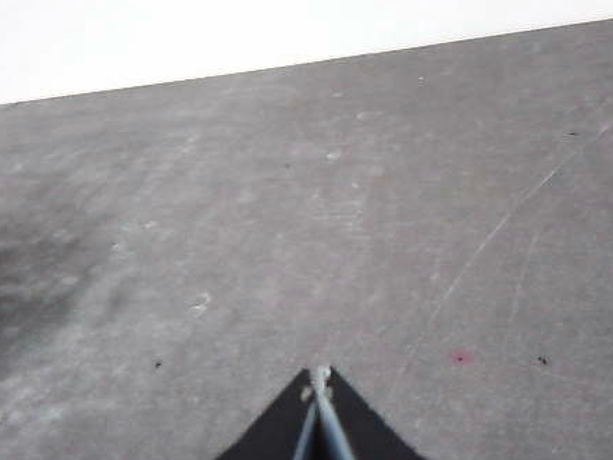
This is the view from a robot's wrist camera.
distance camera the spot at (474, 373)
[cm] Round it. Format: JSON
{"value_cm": 29}
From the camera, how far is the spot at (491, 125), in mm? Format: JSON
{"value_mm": 514}
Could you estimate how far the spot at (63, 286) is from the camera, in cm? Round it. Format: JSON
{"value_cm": 42}
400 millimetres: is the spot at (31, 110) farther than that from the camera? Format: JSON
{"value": true}
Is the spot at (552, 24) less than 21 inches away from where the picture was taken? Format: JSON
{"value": false}
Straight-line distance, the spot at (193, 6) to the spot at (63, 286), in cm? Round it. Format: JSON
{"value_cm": 46}
